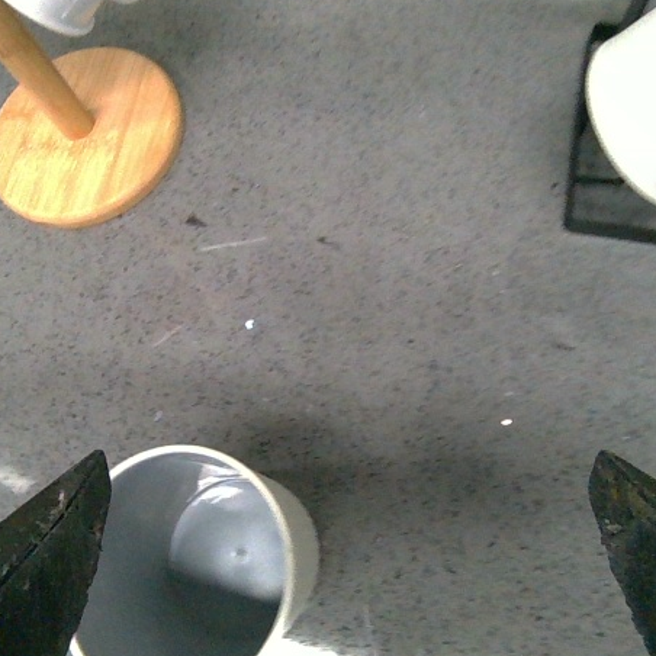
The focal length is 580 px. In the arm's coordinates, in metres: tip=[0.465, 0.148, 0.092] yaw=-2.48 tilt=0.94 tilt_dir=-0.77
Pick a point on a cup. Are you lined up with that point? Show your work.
Cup: pixel (208, 568)
Going straight down, the gripper lands at: (376, 538)
Offset right in the image ≈ -0.077 m
Offset up in the image ≈ -0.015 m
Image right, in the arm's axes = (cos(yaw), sin(yaw)) = (cos(-2.48), sin(-2.48)) = (-0.789, -0.614)
Image up, in the arm's axes = (-sin(yaw), cos(yaw)) = (0.614, -0.789)
Move = offset right × image right + offset up × image up = -0.077 × (-0.789, -0.614) + (-0.015) × (0.614, -0.789) = (0.052, 0.059) m
New position = tip + move = (0.465, 0.148) + (0.052, 0.059) = (0.517, 0.207) m
Distance to move = √(0.052² + 0.059²) = 0.079 m
Lined up (within 0.02 m)? 0.079 ≥ 0.02, so no
